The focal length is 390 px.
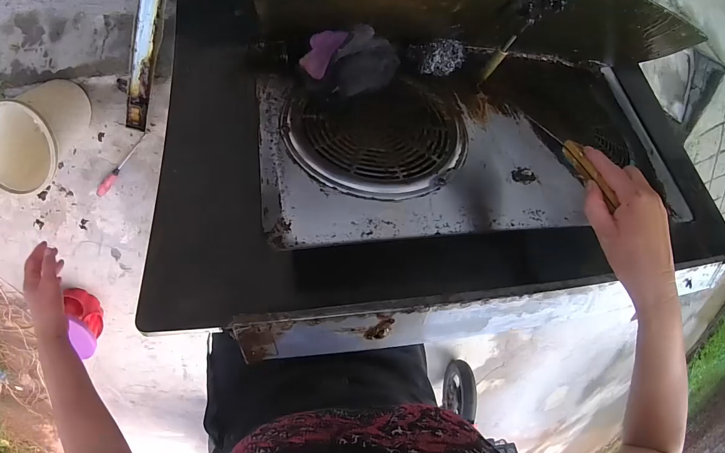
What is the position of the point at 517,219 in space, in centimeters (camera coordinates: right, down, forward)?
(19.0, -1.4, 44.3)

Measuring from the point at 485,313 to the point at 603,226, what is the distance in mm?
136

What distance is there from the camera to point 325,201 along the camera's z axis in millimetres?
425

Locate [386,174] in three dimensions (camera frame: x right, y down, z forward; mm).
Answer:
(29, -61, 452)

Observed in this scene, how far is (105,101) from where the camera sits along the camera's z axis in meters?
0.841

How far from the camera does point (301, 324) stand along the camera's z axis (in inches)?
11.83

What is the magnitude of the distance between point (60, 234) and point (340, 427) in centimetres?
122.3

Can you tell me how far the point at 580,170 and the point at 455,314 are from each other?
0.597 feet

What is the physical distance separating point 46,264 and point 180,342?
117.5 centimetres

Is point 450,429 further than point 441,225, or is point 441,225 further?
point 441,225

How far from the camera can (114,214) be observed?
1.031m

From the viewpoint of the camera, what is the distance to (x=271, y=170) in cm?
43.0

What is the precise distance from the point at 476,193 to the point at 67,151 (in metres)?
1.069

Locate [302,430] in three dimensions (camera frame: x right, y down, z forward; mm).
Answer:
(-39, 148, 250)

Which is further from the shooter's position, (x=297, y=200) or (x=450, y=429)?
(x=297, y=200)

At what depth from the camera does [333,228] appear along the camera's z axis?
1.347ft

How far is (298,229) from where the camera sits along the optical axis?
407mm

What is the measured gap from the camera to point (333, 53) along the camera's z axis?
1.439 feet

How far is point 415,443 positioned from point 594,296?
10.10 inches

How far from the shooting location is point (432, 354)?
1.673 m
